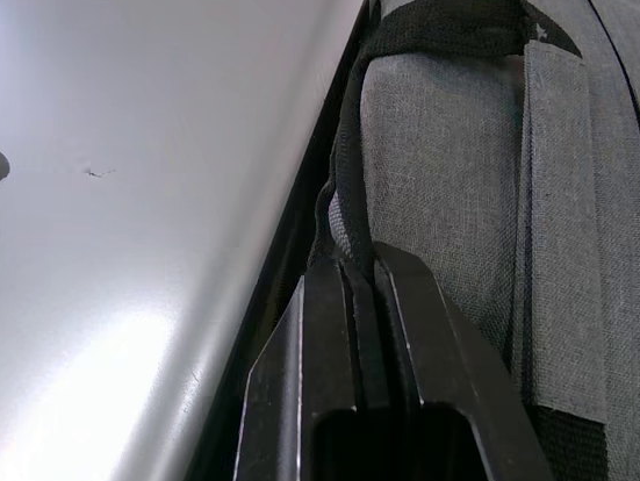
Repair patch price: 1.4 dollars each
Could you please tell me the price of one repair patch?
One repair patch costs 1.4 dollars.

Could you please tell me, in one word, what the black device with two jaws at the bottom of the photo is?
Gripper

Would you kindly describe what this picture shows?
A black gripper is closed around the dark edging of a grey woven fabric item, next to a smooth, shiny silver-grey surface.

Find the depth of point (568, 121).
11.1 cm from the camera.

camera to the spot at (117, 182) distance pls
Looks like 10.7 cm.

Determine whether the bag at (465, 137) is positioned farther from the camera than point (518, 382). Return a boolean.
true

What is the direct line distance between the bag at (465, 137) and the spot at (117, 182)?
Somewhere around 8.6 cm.

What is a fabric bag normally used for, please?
Carrying and storing things

